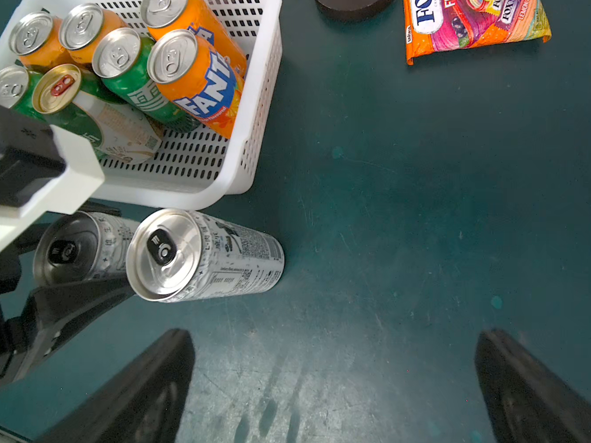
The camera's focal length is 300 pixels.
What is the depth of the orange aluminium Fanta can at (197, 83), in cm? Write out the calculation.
True span ≈ 6.1 cm
Edge pixels: (181, 106), (219, 53)
Span in pixels = √((219 − 181)² + (106 − 53)²) = 65 px
Depth = focal length × true span / span in pixels = 300 × 6.1 / 65 = 28.2 cm
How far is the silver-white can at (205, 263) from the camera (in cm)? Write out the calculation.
True span ≈ 5.4 cm
Edge pixels: (205, 215), (205, 298)
Span in pixels = 298 − 215 = 83 px
Depth = focal length × true span / span in pixels = 300 × 5.4 / 83 = 19.5 cm
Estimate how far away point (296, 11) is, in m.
0.428
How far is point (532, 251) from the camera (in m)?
0.283
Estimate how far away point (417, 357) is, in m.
0.276
